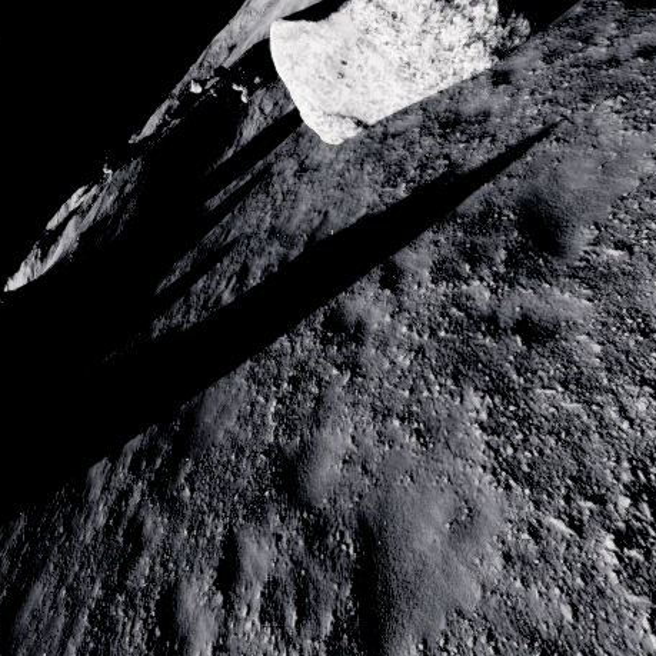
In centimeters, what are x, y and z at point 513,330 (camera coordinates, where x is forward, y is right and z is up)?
(459, 182, -2)

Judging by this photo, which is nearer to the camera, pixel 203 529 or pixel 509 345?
pixel 509 345

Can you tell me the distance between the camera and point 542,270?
188 inches

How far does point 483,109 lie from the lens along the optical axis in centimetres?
735

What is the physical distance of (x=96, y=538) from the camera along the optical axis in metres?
7.07

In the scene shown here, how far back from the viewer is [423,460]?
14.4 ft

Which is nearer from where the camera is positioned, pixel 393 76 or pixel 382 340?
pixel 382 340

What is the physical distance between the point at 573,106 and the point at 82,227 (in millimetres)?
23729

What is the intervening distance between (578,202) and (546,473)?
118 inches

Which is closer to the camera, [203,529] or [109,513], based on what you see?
[203,529]

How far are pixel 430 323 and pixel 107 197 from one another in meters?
22.1

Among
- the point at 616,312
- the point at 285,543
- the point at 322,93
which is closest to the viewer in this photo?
the point at 616,312

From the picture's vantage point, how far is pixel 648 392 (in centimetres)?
354

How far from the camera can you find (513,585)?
133 inches

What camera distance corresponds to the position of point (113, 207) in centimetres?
2078

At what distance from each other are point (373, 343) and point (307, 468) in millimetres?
1696

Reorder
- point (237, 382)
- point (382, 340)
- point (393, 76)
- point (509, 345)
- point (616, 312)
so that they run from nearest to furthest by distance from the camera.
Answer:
point (616, 312) → point (509, 345) → point (382, 340) → point (237, 382) → point (393, 76)

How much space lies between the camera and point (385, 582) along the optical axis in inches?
156

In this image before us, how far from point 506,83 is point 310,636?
799 cm

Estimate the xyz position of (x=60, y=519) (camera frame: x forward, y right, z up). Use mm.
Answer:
(8023, -4774, -3404)

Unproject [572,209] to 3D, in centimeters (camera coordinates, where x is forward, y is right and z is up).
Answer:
(501, 262, 128)

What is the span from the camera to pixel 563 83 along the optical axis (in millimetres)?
6406

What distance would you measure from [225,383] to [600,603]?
5624mm
